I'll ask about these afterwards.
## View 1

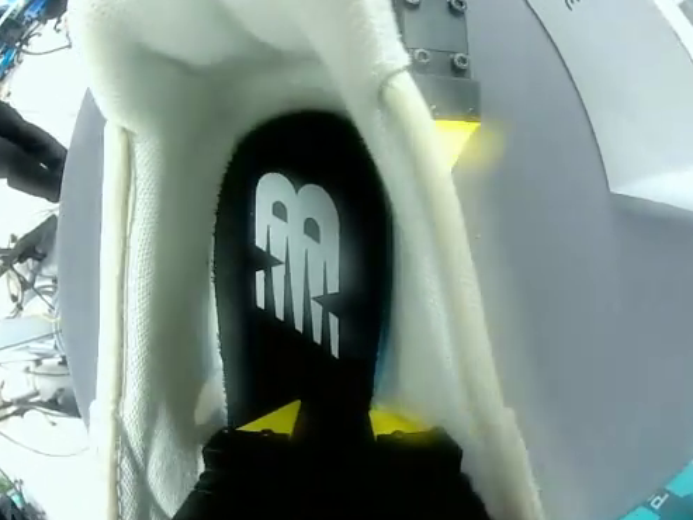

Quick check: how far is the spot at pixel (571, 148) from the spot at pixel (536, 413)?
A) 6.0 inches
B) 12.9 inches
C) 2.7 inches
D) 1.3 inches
A) 6.0 inches
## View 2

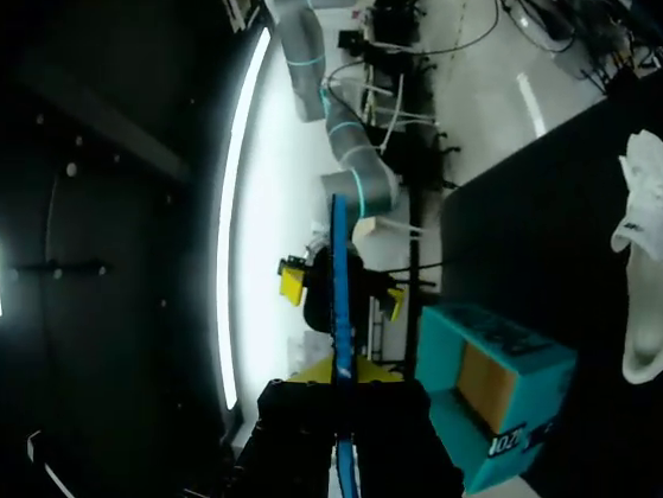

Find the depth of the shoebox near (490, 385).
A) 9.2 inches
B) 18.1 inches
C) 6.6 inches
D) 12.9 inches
B) 18.1 inches
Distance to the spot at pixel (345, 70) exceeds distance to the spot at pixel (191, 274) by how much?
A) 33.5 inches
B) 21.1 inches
B) 21.1 inches
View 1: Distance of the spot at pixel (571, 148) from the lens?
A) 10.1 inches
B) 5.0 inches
B) 5.0 inches
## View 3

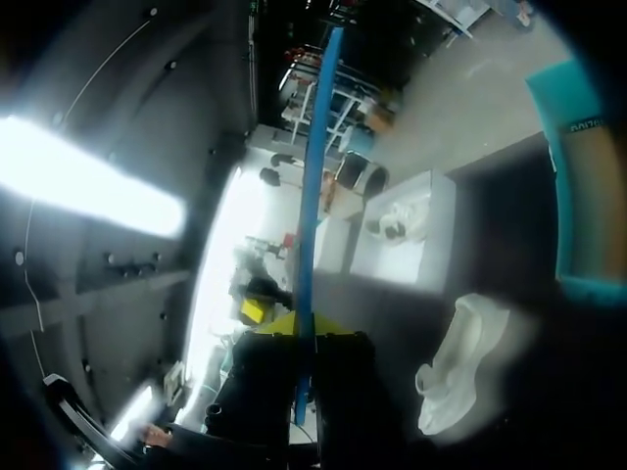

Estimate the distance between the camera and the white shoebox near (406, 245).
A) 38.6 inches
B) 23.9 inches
B) 23.9 inches
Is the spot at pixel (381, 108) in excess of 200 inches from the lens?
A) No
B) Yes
A) No
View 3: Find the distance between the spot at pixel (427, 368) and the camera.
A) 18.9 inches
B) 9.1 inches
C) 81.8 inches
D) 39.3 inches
B) 9.1 inches
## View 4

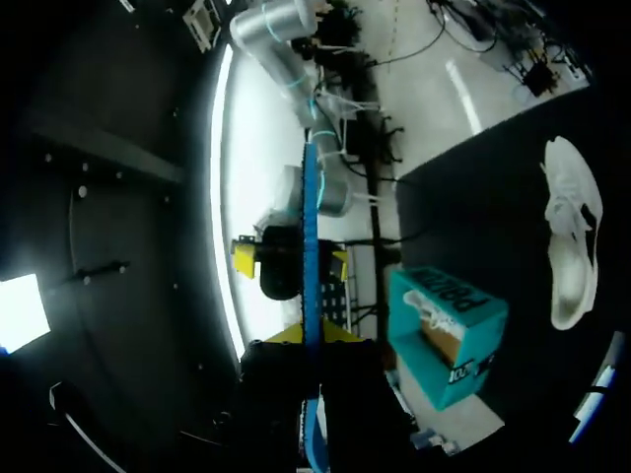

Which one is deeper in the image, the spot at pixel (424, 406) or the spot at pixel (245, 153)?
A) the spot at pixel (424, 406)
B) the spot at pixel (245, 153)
B) the spot at pixel (245, 153)
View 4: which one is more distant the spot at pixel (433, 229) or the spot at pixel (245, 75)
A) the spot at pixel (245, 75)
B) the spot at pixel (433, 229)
A) the spot at pixel (245, 75)
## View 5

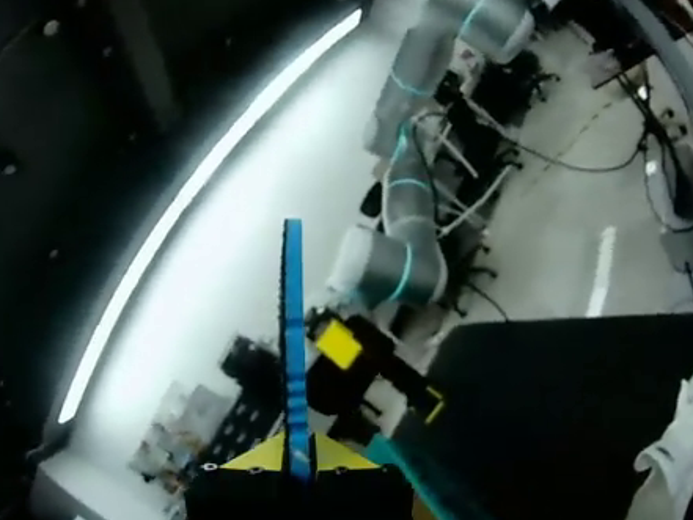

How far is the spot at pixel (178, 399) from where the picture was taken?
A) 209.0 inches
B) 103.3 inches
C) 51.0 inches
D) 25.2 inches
B) 103.3 inches
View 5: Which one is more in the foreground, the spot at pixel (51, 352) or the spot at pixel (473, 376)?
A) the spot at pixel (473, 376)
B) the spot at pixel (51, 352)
A) the spot at pixel (473, 376)
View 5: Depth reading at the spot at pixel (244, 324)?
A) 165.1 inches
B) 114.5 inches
B) 114.5 inches
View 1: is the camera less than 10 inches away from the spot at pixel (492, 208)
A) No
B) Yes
B) Yes
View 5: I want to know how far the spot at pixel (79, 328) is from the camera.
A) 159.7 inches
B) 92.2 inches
B) 92.2 inches
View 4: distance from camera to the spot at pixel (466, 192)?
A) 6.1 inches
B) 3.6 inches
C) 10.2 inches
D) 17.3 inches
D) 17.3 inches
